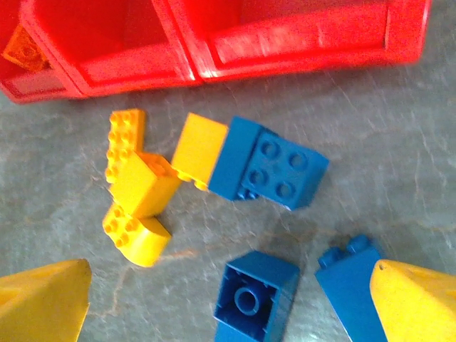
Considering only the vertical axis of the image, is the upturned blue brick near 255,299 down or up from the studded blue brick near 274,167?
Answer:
down
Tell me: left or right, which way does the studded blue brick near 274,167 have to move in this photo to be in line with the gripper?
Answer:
left
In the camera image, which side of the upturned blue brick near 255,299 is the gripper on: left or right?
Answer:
left
